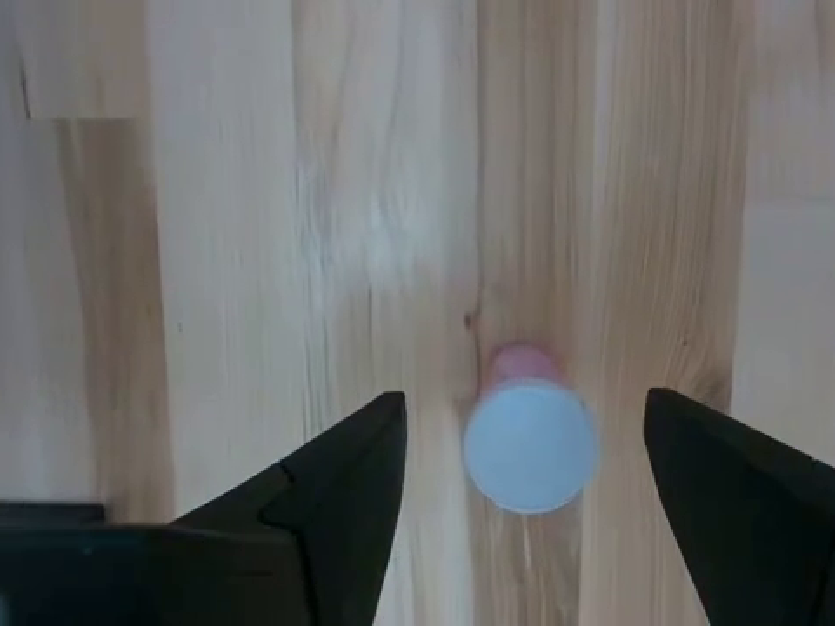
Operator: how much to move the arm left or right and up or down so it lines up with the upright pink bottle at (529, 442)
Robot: right: 0.0 inches, then down: 0.2 inches
